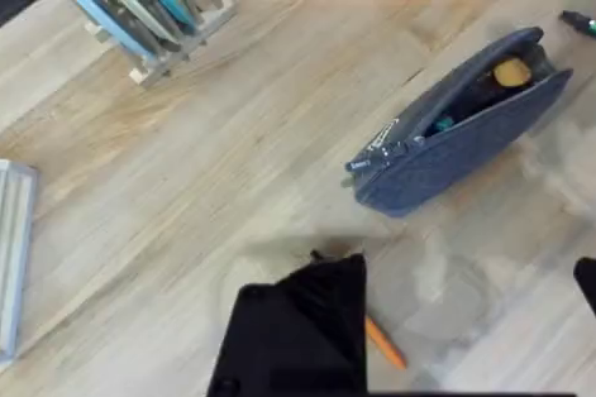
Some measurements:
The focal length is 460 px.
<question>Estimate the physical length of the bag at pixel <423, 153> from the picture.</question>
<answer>24.2 centimetres</answer>
